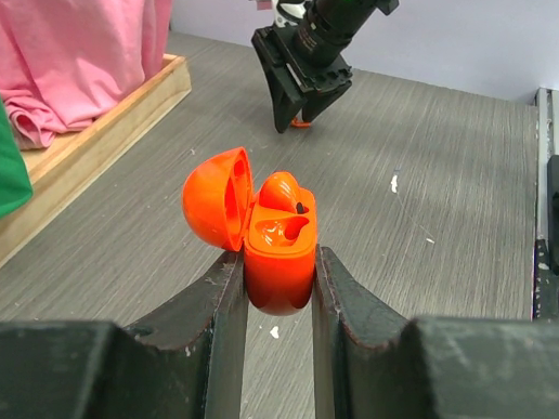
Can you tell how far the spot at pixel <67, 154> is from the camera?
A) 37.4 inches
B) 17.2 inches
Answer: B
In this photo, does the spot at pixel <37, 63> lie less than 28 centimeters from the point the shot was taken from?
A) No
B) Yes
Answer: A
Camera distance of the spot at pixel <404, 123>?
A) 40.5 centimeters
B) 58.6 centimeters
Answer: B
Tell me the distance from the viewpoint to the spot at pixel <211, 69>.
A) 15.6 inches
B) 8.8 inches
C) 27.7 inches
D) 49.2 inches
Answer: C
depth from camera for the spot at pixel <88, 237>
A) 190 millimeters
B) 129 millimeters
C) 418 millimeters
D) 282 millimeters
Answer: C
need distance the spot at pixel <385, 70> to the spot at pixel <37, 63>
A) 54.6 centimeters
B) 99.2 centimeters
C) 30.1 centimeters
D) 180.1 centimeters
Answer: A
